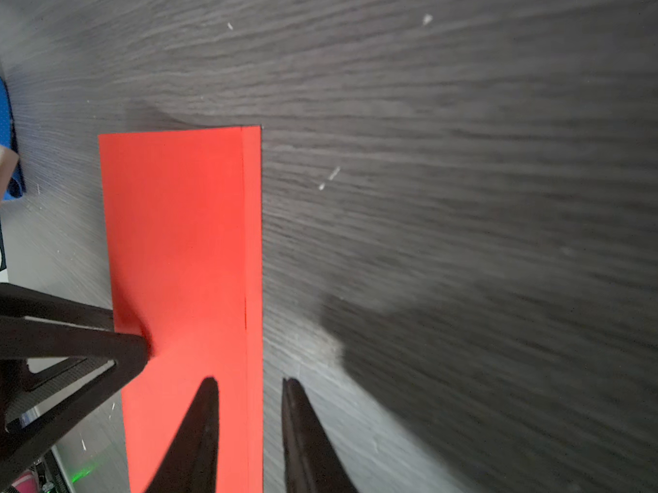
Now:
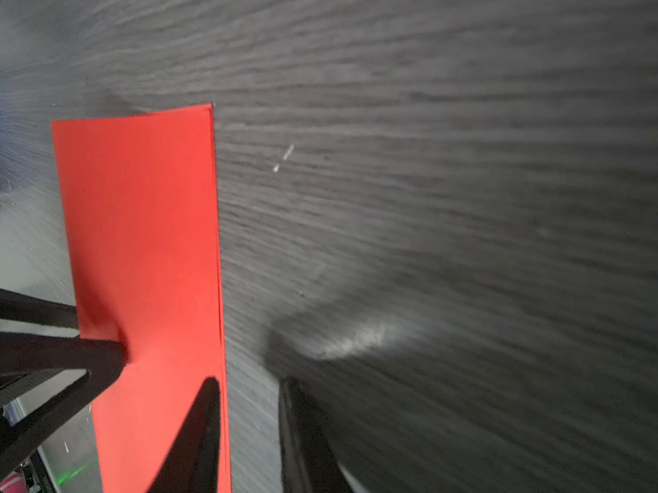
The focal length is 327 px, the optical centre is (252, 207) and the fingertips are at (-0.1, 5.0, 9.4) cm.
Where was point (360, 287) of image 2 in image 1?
[400, 294]
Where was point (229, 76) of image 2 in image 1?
[279, 104]
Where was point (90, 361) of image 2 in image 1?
[118, 352]
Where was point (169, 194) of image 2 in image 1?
[214, 205]
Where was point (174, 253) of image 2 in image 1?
[217, 259]
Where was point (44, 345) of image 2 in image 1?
[77, 334]
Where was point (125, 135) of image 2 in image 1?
[172, 150]
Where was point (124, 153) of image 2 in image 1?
[171, 167]
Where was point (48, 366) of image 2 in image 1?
[80, 352]
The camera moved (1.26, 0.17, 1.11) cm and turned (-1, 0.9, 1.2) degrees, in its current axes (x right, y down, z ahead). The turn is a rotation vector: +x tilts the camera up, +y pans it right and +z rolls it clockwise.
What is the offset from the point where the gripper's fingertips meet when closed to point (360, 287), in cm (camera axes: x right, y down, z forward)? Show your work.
Same point in image 1: (400, 294)
Lens distortion: small
Corrected for the turn = (400, 294) rotated by (1, -0.9, -1.2) degrees = (395, 284)
Shift in x = 395 - 360 = 35 px
Pixels from centre = 395 - 252 = 143 px
Depth = (focal length * move right - pixels from centre * move ahead) / shift = (327 * 1.26 - 143 * 1.11) / 35 = (412.02 - 158.73) / 35 = 253.29 / 35 = 7.2 cm
Right of the camera = (x - centre x) * depth / focal length = (360 - 252) * 7.2 / 327 = 2.4 cm
Down from the camera = (y - centre y) * depth / focal length = (287 - 207) * 7.2 / 327 = 1.8 cm
Offset = (right, down, depth) - fingertips = (2.4, 1.8, 7.2) - (-0.1, 5.0, 9.4) = (2.5, -3.2, -2.2) cm
Between the fingers? no
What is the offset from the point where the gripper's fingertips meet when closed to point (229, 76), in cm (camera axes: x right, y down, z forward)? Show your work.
Same point in image 1: (279, 104)
Lens distortion: small
Corrected for the turn = (279, 104) rotated by (1, -0.9, -1.2) degrees = (272, 97)
Shift in x = 272 - 229 = 43 px
Pixels from centre = 272 - 252 = 20 px
Depth = (focal length * move right - pixels from centre * move ahead) / shift = (327 * 1.26 - 20 * 1.11) / 43 = (412.02 - 22.2) / 43 = 389.82 / 43 = 9.1 cm
Right of the camera ≈ -0.7 cm
Down from the camera ≈ -3.4 cm
Offset = (right, down, depth) - fingertips = (-0.7, -3.4, 9.1) - (-0.1, 5.0, 9.4) = (-0.6, -8.4, -0.3) cm
Between the fingers? no
